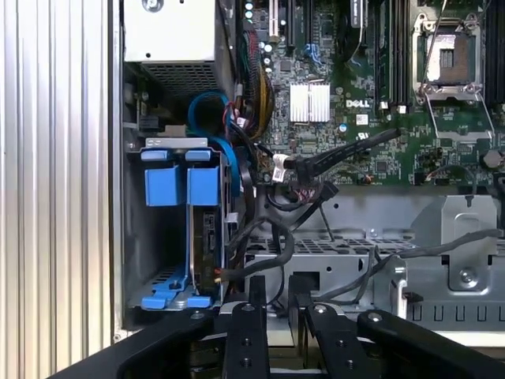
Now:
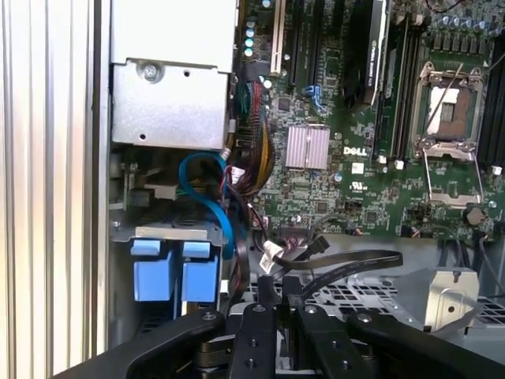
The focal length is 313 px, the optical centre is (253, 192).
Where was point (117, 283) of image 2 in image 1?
[133, 199]
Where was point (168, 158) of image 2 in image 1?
[180, 109]
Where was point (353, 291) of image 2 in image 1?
[370, 241]
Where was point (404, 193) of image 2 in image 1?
[412, 140]
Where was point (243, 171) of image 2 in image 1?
[248, 120]
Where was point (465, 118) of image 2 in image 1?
[467, 62]
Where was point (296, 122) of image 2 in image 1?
[298, 81]
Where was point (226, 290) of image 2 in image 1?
[235, 221]
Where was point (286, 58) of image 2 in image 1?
[283, 23]
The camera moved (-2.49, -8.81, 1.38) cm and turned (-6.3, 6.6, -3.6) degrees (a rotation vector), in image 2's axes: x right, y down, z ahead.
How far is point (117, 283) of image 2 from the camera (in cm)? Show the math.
Same point in image 1: (133, 199)
Lens distortion: small
Corrected for the turn = (133, 199) rotated by (6.3, -6.6, 3.6) degrees = (90, 155)
Parallax in y = 155 − 283 = -128 px
Pixels from centre = 155 − 192 = -37 px
Depth = (focal length × move down − pixels from centre × move ahead) ÷ parallax = (313 × (-8.81) − (-37) × 1.38) ÷ (-128) = (-2757.53 − (-51.06)) ÷ (-128) = -2706.47 ÷ (-128) = 21.1 cm
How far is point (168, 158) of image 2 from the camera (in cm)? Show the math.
Same point in image 1: (180, 109)
Lens distortion: small
Corrected for the turn = (180, 109) rotated by (6.3, -6.6, 3.6) degrees = (144, 61)
Parallax in y = 61 − 158 = -97 px
Pixels from centre = 61 − 192 = -131 px
Depth = (focal length × move down − pixels from centre × move ahead) ÷ parallax = (313 × (-8.81) − (-131) × 1.38) ÷ (-97) = (-2757.53 − (-180.78)) ÷ (-97) = -2576.75 ÷ (-97) = 26.6 cm
